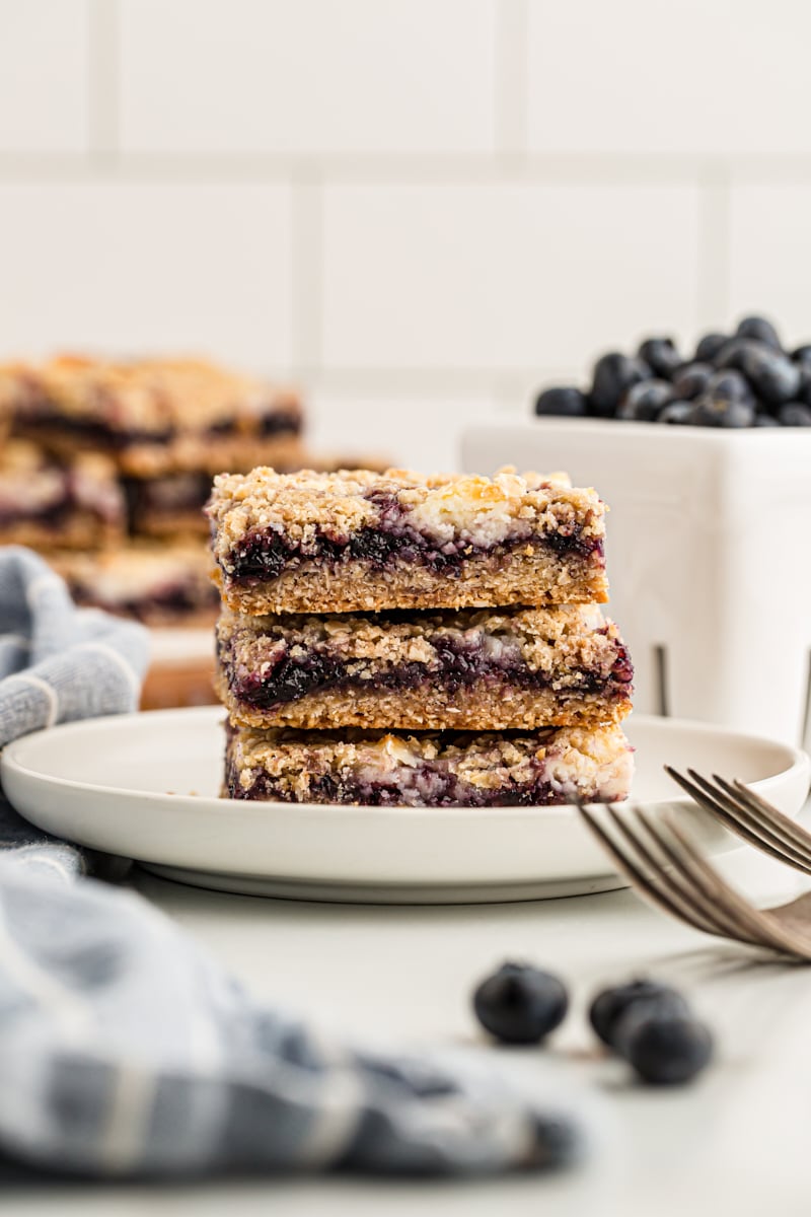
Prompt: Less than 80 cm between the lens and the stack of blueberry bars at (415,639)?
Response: Yes.

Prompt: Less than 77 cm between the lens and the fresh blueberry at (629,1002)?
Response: Yes.

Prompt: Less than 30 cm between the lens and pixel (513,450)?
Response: No.

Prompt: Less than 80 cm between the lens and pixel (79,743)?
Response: Yes.

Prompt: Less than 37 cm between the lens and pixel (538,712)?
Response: No.

